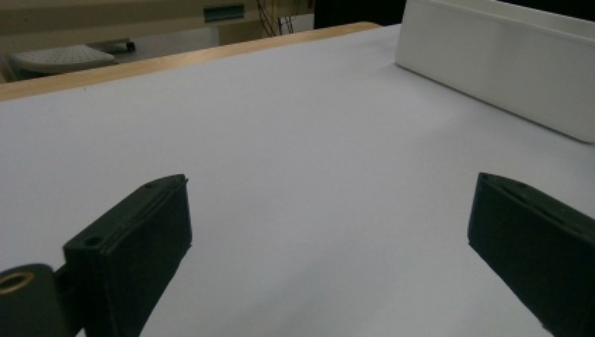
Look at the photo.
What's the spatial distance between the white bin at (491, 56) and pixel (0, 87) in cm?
about 57.0 cm
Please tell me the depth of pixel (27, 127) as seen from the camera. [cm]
about 26.6 cm
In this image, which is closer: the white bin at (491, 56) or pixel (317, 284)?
pixel (317, 284)
